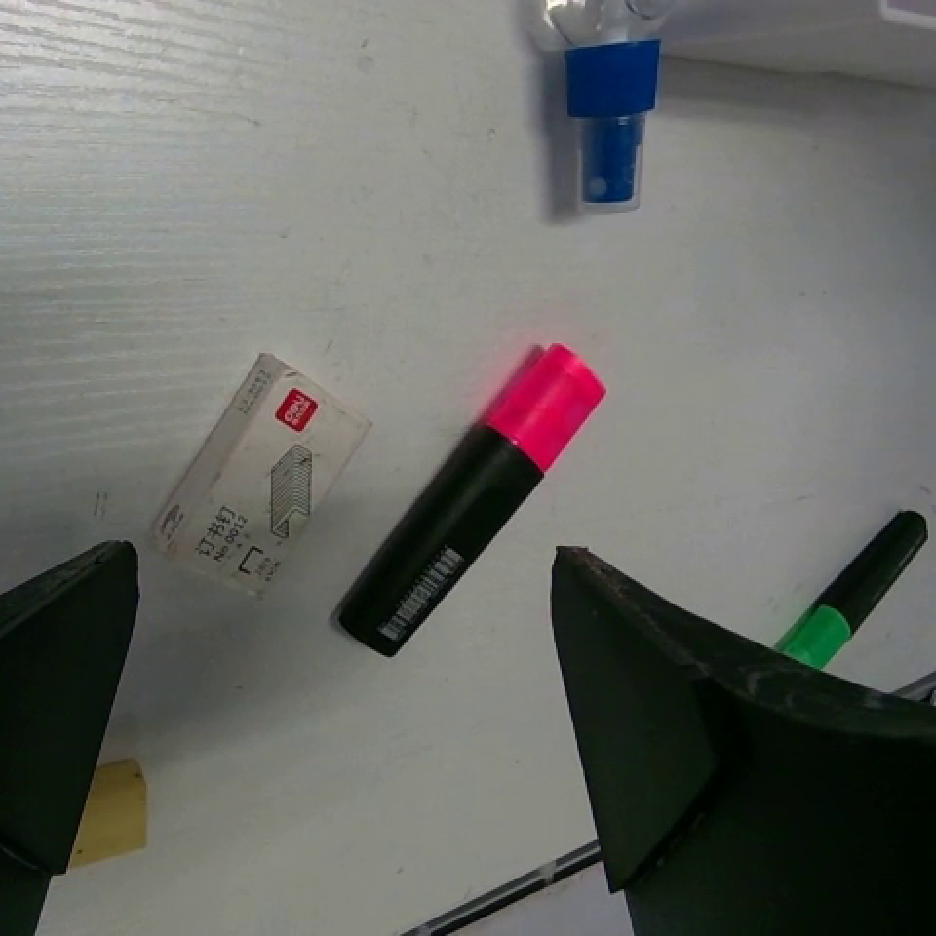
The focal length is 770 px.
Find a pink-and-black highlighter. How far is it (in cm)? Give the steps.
Pixel: (470, 498)
Opposite edges: (360, 642), (579, 358)
Apparent span = √((579 - 360)² + (642 - 358)²) = 359 px
True span ≈ 10.5 cm
Depth = focal length · true span / apparent span = 770 · 10.5 / 359 = 22.5 cm
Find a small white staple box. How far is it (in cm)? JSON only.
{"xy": [262, 474], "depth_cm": 18.5}
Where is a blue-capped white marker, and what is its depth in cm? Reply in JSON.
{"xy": [613, 98], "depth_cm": 18.9}
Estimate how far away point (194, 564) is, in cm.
18.4
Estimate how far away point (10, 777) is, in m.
0.098
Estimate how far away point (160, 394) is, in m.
0.182
